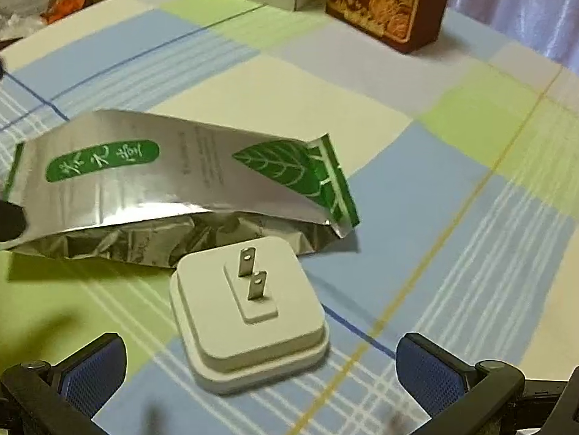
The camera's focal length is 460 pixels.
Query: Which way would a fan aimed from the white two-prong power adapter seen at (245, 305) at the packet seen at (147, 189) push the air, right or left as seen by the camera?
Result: left
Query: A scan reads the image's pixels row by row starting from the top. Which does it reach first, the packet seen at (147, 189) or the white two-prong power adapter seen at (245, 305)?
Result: the packet
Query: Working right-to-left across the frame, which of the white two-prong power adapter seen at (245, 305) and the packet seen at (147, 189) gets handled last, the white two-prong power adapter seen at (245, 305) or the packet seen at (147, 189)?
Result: the packet
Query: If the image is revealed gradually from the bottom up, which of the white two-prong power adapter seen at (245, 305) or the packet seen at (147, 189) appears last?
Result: the packet
